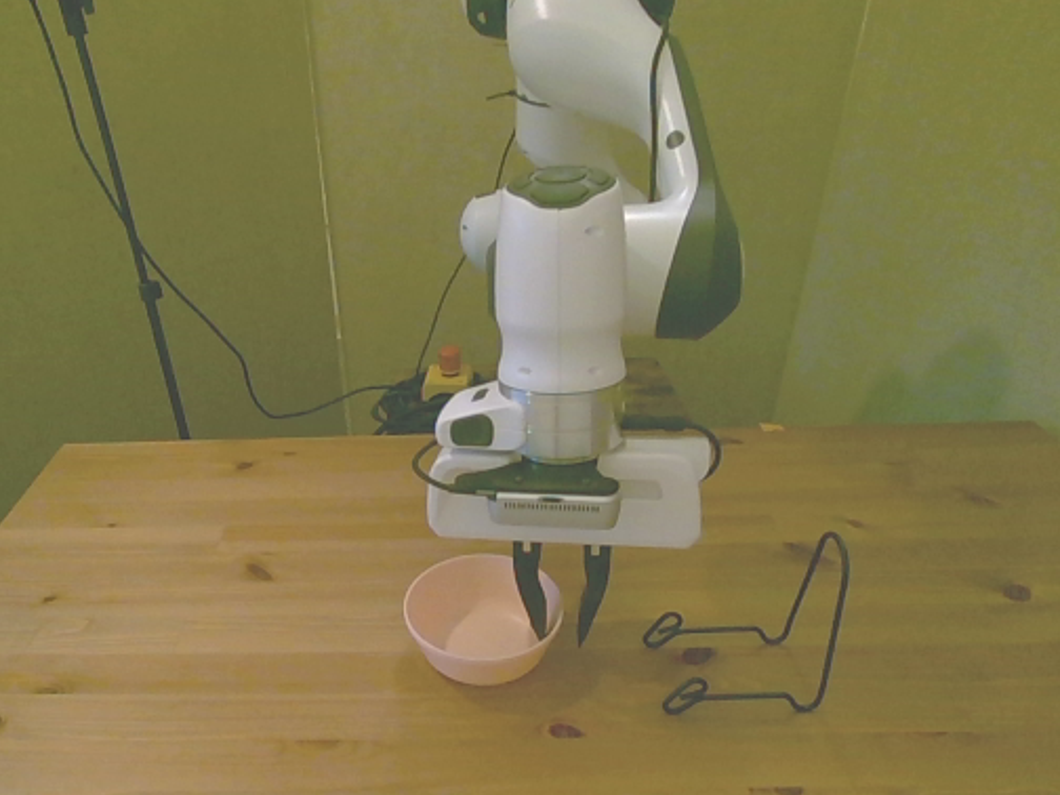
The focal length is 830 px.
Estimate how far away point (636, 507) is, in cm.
58.2
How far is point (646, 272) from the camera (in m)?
0.573
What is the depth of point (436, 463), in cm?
59.7
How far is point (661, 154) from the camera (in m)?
0.626
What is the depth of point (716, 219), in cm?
56.6
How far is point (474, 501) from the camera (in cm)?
61.1
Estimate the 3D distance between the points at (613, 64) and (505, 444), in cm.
31.9
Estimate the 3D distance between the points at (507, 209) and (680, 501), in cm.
22.7
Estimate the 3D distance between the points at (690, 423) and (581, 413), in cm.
8.2
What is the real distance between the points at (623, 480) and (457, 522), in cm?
12.5
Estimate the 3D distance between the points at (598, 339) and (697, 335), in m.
0.114
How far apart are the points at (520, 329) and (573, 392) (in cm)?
5.3
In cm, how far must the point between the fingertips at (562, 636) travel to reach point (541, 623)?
2.6
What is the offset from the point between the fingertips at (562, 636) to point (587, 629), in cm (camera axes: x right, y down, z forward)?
1.6, -0.8, -2.1
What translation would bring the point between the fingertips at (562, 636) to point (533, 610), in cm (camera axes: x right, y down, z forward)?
-2.6, -2.2, -1.7
